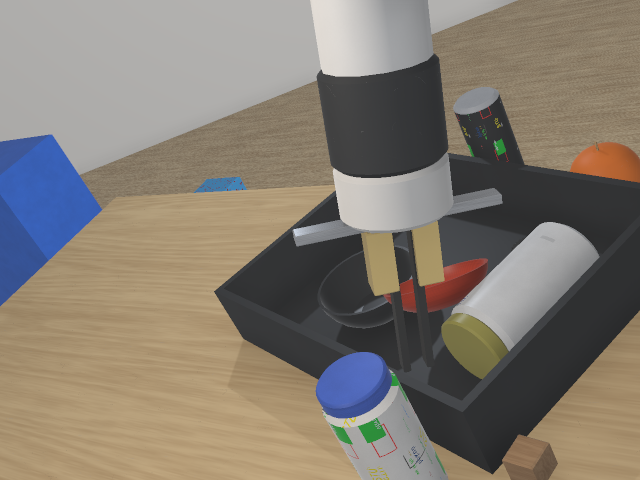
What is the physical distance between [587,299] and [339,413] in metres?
0.25

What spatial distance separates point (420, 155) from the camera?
43.9 centimetres

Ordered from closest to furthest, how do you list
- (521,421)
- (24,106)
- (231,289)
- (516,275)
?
(521,421)
(516,275)
(231,289)
(24,106)

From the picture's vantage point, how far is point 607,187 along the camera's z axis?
84.2 centimetres

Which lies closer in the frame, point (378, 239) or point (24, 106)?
point (378, 239)

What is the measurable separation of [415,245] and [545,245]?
348mm

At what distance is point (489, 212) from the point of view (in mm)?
1019

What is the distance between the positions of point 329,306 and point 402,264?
0.09 metres

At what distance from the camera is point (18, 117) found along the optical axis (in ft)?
14.25

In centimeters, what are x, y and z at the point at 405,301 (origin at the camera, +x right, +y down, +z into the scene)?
(7.9, 5.7, 80.4)

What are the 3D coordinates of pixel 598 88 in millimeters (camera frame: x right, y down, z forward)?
(941, -512, 2939)

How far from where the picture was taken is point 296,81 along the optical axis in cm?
415.8

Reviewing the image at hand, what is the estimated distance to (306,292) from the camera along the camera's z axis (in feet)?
3.44

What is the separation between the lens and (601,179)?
0.85m

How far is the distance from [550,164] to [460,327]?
2.04 meters

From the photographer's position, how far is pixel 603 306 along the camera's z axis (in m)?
0.76

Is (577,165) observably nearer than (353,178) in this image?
No
